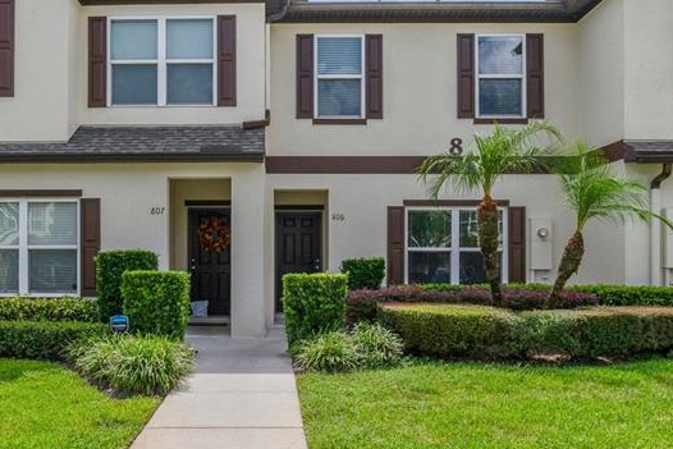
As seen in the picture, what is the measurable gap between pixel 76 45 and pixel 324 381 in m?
8.41

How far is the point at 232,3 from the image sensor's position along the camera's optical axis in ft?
45.1

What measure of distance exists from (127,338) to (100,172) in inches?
179

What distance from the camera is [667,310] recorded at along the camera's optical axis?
9562 mm

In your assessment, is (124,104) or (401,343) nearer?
(401,343)

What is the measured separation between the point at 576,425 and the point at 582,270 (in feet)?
25.2

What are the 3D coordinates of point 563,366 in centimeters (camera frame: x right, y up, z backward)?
(281, -176, -901)

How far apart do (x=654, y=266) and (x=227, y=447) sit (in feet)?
26.9

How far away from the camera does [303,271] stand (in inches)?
631

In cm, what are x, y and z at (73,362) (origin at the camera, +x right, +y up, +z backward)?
(-327, -175, -1013)

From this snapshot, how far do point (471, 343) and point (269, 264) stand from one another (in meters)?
5.56

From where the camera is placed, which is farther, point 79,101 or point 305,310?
point 79,101

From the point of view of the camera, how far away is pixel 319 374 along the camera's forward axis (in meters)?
9.38

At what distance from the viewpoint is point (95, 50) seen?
560 inches

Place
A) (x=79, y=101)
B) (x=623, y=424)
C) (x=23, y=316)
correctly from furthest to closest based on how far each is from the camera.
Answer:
(x=79, y=101)
(x=23, y=316)
(x=623, y=424)

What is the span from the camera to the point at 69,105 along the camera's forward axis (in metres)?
13.8

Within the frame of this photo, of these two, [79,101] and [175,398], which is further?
[79,101]

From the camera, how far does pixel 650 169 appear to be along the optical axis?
11.9 meters

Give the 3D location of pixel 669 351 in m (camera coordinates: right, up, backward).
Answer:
(4.41, -1.68, -9.47)

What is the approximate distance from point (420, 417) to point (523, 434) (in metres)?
1.04

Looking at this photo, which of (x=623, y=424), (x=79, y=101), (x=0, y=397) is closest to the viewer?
(x=623, y=424)

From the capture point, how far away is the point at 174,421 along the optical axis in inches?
289

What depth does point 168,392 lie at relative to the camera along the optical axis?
855cm
